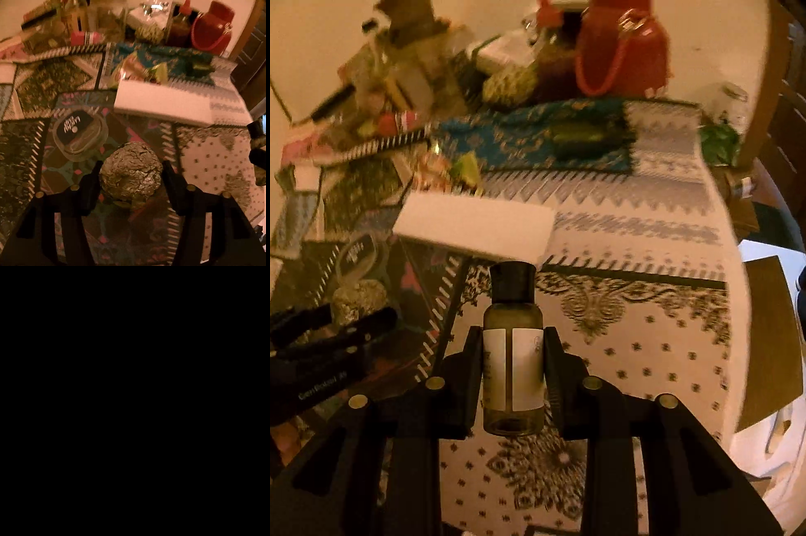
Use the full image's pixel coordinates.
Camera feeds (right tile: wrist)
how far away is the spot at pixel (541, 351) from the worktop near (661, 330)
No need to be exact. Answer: The worktop near (661, 330) and the spot at pixel (541, 351) sit about 4 inches from each other.
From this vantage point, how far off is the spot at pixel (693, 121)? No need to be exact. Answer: The range from the camera to the spot at pixel (693, 121) is 8 inches.
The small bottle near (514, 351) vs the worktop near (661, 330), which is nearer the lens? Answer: Between the small bottle near (514, 351) and the worktop near (661, 330), the one closer to the camera is the small bottle.
